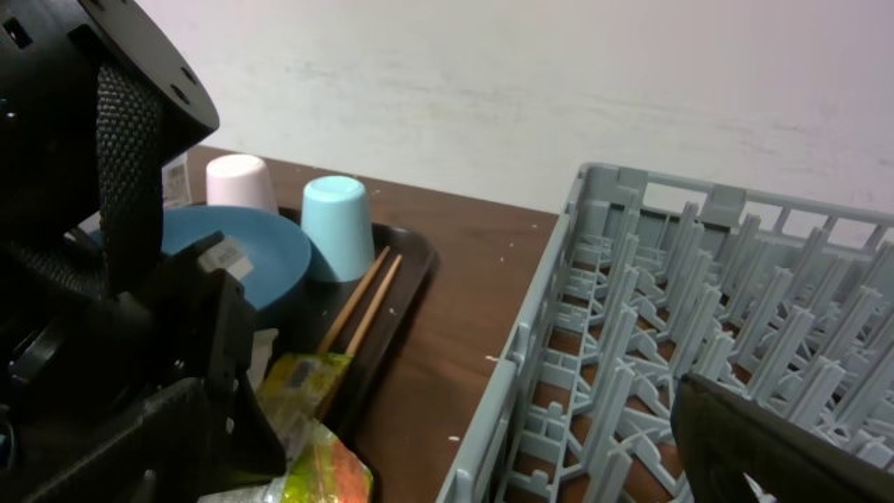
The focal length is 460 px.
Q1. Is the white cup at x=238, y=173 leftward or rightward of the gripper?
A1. That's left.

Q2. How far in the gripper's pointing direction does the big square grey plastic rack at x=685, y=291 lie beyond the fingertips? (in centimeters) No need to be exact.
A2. The big square grey plastic rack at x=685, y=291 is 25 cm ahead.

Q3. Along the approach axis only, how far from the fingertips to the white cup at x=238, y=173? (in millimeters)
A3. Around 358 mm forward.

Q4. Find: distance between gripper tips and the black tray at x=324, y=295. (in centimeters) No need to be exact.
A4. approx 34 cm

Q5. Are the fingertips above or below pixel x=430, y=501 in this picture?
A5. In the picture, the fingertips are above pixel x=430, y=501.

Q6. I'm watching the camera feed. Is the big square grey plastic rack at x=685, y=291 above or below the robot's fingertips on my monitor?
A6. The big square grey plastic rack at x=685, y=291 appears above the robot's fingertips in the picture.

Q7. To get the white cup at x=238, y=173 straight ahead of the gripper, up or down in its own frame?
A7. To aim directly at the white cup at x=238, y=173, the end effector must shift, in its own frame, down.

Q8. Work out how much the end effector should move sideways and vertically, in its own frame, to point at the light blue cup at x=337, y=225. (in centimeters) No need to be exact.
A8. The sideways and vertical offset from the gripper's axis to the light blue cup at x=337, y=225 is 10 cm to the left and 8 cm down.

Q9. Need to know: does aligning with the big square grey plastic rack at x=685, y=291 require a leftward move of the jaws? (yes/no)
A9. no

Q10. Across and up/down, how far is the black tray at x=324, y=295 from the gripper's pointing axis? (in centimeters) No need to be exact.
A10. In the end effector's frame, pointing the fingers straight at the black tray at x=324, y=295 calls for a shift of 11 cm to the left and 14 cm down.

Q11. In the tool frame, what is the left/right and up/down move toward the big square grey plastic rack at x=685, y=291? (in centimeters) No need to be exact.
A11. To line the gripper up with the big square grey plastic rack at x=685, y=291 in its own frame, it should move 19 cm to the right and 11 cm down.

